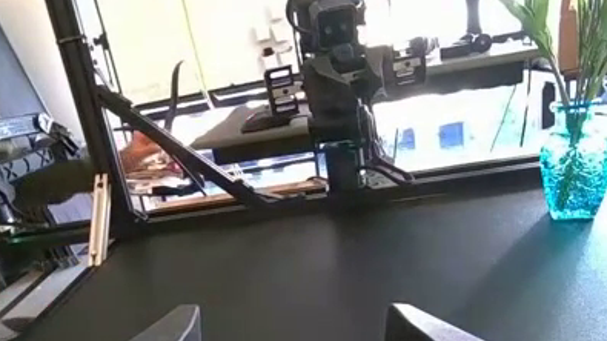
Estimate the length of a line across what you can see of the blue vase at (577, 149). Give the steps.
Physical span ≈ 12.5 cm
Endpoints: (577, 105), (577, 218)
Apparent span = 218 - 105 = 113 px
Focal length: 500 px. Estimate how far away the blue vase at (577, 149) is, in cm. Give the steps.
Depth = focal length · physical span / apparent span = 500 · 12.5 / 113 = 55.3 cm
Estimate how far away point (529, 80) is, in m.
1.047
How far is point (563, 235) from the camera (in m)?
0.534
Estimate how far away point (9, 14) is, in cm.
310.6
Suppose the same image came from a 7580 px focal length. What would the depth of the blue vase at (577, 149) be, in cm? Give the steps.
Depth = focal length · physical span / apparent span = 7580 · 12.5 / 113 = 838.5 cm
